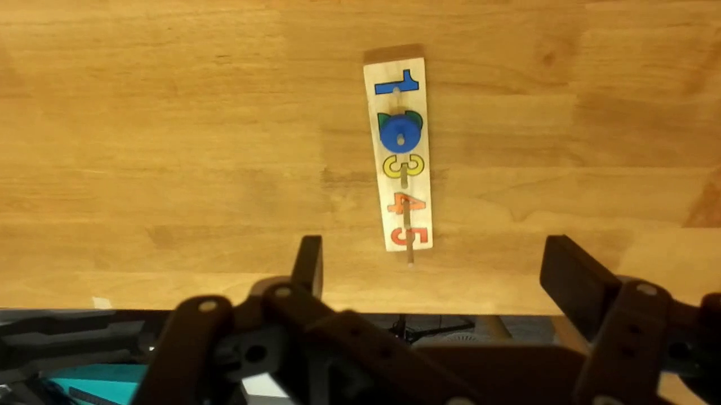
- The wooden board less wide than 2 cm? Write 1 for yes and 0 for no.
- 0
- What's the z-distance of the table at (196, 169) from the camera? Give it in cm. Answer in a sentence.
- I'd say 44.0 cm.
